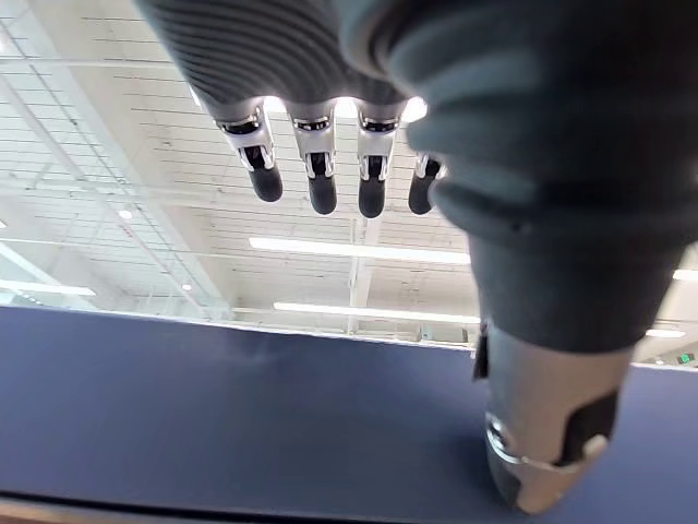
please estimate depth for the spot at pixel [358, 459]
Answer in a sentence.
It's roughly 9.4 centimetres from the lens.
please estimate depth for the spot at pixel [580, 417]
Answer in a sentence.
It's roughly 6.4 centimetres from the lens.
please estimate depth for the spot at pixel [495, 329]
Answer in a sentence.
It's roughly 6.6 centimetres from the lens.
